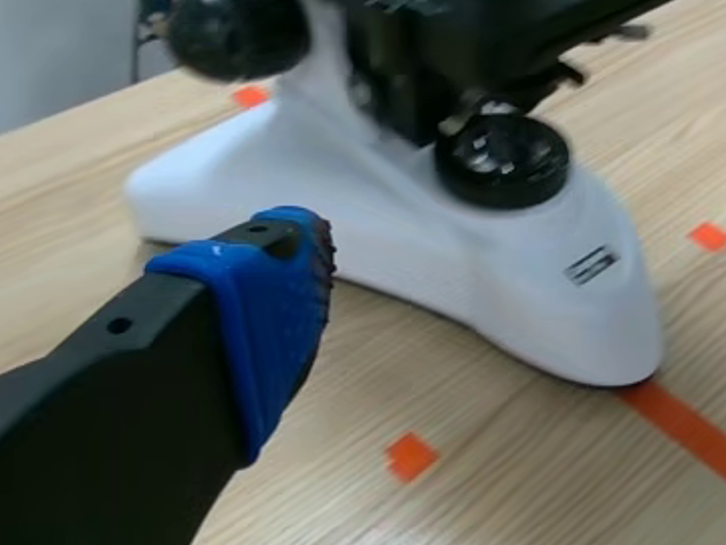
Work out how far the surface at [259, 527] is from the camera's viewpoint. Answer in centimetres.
33.4
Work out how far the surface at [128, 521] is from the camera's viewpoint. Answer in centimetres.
9.3
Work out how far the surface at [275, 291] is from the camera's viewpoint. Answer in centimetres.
11.9
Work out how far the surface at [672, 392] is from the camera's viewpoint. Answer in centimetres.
35.4
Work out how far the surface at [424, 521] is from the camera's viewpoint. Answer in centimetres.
32.5
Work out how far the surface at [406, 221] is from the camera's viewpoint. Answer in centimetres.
37.1
